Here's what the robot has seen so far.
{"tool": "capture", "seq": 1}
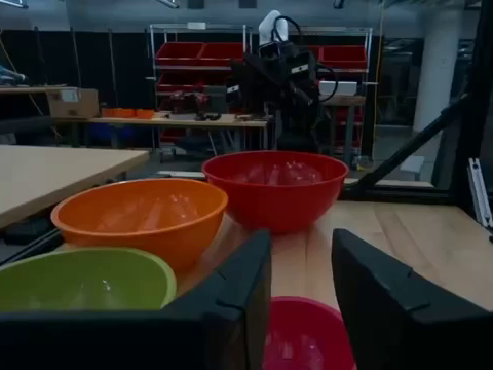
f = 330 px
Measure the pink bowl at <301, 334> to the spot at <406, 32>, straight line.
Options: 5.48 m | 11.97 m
5.48 m
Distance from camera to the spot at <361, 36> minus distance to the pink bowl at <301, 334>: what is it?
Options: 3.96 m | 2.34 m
3.96 m
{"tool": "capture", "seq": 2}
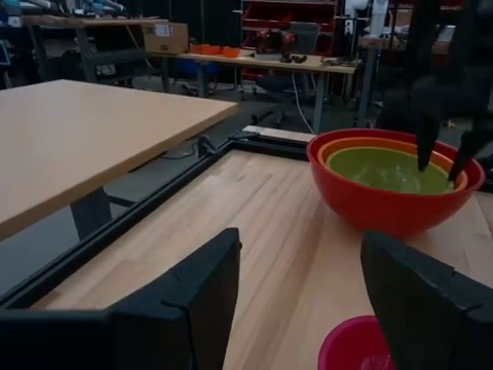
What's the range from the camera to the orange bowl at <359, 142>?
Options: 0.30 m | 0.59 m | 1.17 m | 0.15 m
0.59 m
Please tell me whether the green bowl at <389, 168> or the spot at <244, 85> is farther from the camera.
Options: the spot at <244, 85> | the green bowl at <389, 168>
the spot at <244, 85>
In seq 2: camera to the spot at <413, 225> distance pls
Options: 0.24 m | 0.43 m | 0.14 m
0.43 m
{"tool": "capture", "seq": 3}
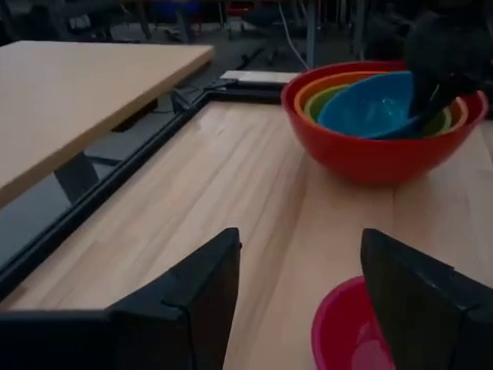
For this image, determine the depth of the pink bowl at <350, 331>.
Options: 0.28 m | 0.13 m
0.28 m
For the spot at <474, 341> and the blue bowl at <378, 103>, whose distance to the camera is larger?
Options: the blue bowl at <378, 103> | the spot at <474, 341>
the blue bowl at <378, 103>
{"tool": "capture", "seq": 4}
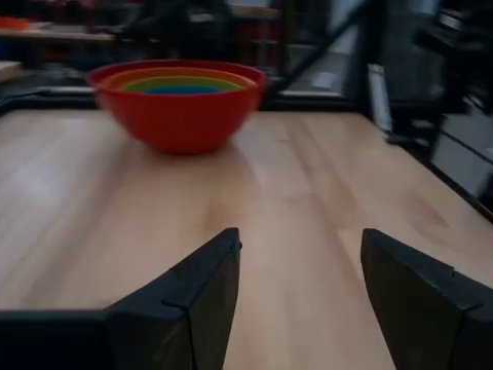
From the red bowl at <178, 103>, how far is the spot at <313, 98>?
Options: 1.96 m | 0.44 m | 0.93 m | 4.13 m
0.44 m
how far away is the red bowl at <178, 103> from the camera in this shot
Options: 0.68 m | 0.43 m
0.43 m
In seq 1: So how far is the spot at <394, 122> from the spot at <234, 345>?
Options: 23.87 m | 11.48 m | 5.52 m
5.52 m
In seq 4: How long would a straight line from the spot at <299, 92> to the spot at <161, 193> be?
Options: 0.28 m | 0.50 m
0.50 m
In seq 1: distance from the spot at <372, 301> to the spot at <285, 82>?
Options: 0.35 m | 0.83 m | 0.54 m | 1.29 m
0.54 m
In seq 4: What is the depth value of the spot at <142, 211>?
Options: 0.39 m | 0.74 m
0.39 m
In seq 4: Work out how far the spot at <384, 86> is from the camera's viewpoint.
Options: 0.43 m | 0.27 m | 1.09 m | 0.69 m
0.69 m
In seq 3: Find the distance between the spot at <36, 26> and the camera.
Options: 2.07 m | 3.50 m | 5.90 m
3.50 m
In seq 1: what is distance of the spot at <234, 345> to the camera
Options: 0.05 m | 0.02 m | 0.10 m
0.05 m
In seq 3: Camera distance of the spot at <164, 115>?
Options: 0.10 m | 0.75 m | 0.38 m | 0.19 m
0.75 m
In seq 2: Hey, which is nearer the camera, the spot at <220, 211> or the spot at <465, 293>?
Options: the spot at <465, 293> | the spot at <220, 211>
the spot at <465, 293>
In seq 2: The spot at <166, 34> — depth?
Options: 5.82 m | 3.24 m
3.24 m
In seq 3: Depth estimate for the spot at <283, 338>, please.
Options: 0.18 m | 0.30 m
0.30 m
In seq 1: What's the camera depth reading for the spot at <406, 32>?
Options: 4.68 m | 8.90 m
4.68 m
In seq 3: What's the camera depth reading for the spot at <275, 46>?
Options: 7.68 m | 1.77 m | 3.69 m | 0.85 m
3.69 m
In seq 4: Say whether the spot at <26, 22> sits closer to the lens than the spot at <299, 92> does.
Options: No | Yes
No
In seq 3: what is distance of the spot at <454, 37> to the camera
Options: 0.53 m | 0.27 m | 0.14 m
0.27 m
